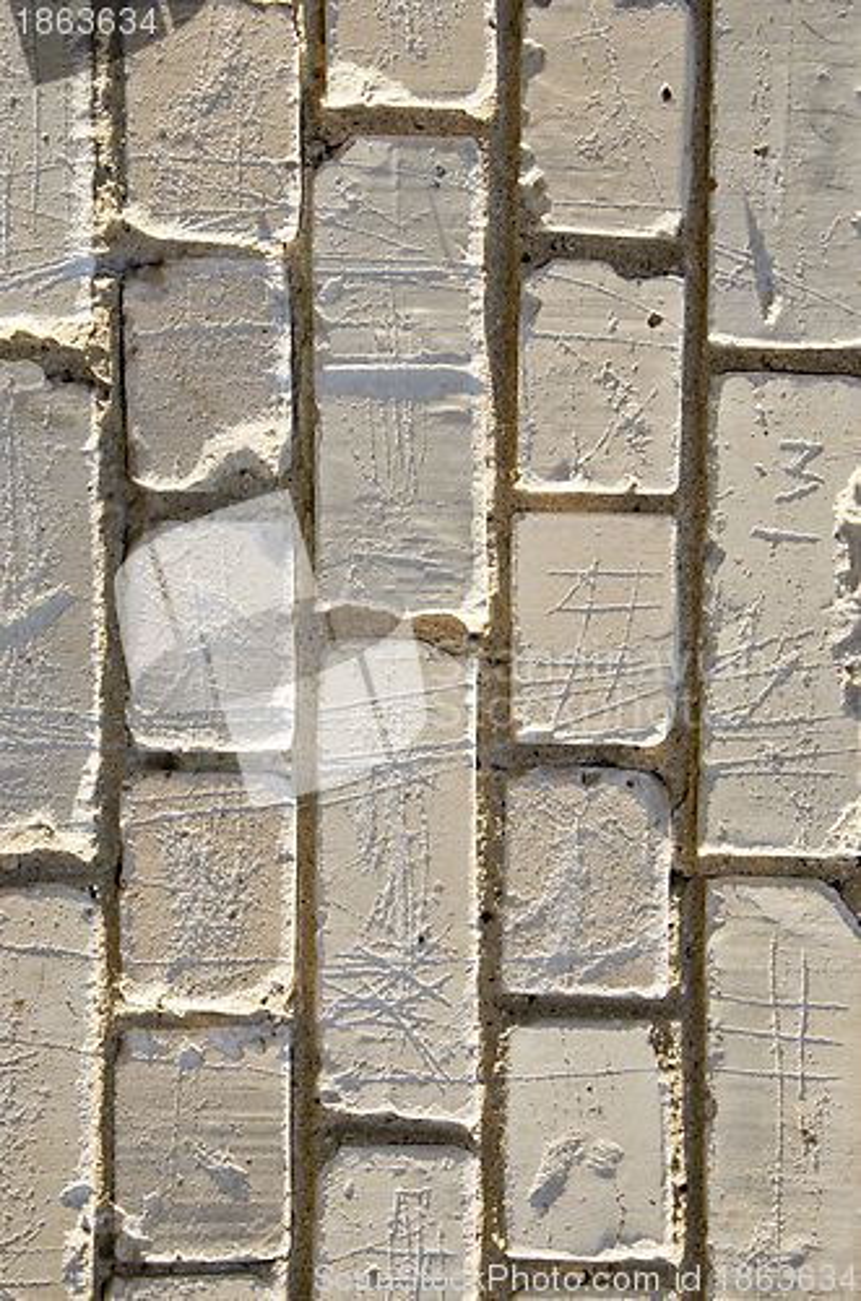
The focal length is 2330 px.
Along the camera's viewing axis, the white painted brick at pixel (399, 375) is 1.24 m out.
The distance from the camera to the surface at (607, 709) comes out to 1.26 m.
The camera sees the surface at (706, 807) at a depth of 1.26 m.
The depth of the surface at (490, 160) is 1.25 m.
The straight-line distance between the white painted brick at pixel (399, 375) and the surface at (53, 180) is 0.21 m.
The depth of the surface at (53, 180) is 1.23 m.
